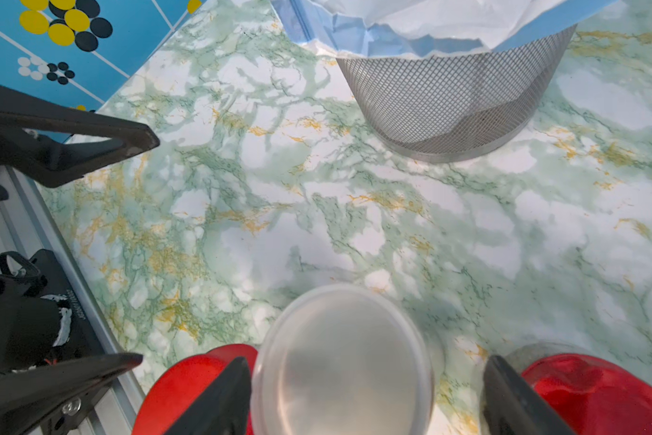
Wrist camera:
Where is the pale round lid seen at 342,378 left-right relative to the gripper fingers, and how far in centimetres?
0.6 cm to the left.

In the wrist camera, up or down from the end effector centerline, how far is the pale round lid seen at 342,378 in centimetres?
0.4 cm down.

